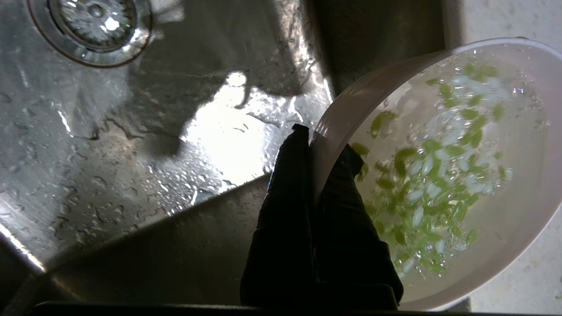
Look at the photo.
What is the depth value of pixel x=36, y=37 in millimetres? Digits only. 299
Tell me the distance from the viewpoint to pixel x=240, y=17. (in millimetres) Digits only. 341
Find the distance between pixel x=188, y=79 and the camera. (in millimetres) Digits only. 354
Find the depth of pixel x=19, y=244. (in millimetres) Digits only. 376
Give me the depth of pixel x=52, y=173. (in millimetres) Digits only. 354
